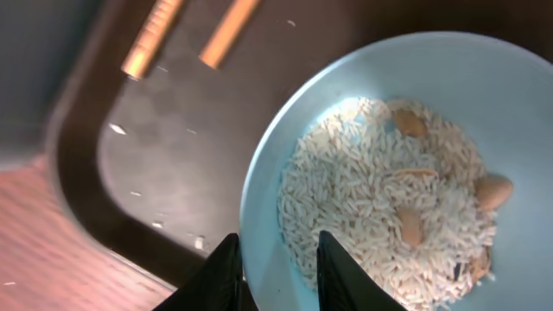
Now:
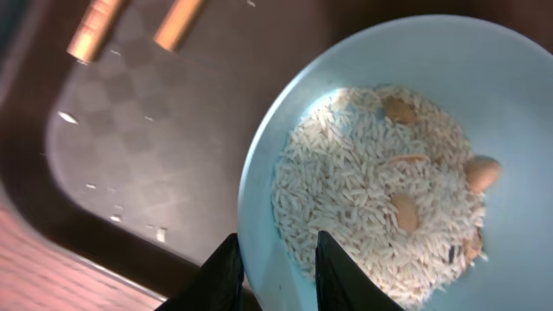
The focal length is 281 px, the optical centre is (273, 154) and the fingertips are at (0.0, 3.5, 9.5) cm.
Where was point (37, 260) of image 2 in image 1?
[86, 260]
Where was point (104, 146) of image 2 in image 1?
[150, 156]
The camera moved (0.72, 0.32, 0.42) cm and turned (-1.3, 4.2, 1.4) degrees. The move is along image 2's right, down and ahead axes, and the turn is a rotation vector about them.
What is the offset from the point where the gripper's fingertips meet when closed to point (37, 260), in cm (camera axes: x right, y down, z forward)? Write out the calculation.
In image 1: (86, 260)
Lens distortion: small
Corrected for the turn = (86, 260) rotated by (1.3, -4.2, -1.4) degrees = (59, 263)
Shift in x = 59 − 37 = 22 px
Pixels from centre = 59 − 273 = -214 px
Depth = (focal length × move right − pixels from centre × move ahead) / shift = (281 × 0.72 − (-214) × 0.42) / 22 = (202.32 − (-89.88)) / 22 = 292.2 / 22 = 13.3 cm
Right of the camera ≈ -11.3 cm
Down from the camera ≈ 5.1 cm
From the fingertips = (right, down, depth) − fingertips = (-11.3, 5.1, 13.3) − (0.0, 3.5, 9.5) = (-11.3, 1.6, 3.8) cm
Would closing now pinch that exact spot? no
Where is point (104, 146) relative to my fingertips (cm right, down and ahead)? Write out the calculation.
In image 1: (150, 156)
Lens distortion: small
Corrected for the turn = (150, 156) rotated by (1.3, -4.2, -1.4) degrees = (125, 153)
Shift in x = 125 − 104 = 21 px
Pixels from centre = 125 − 273 = -148 px
Depth = (focal length × move right − pixels from centre × move ahead) / shift = (281 × 0.72 − (-148) × 0.42) / 21 = (202.32 − (-62.16)) / 21 = 264.48 / 21 = 12.6 cm
Right of the camera = (x − centre x) × depth / focal length = (104 − 273) × 12.6 / 281 = -7.6 cm
Down from the camera = (y − centre y) × depth / focal length = (146 − 154) × 12.6 / 281 = -0.4 cm
From the fingertips = (right, down, depth) − fingertips = (-7.6, -0.4, 12.6) − (0.0, 3.5, 9.5) = (-7.6, -3.9, 3.1) cm
Would closing now pinch that exact spot? no
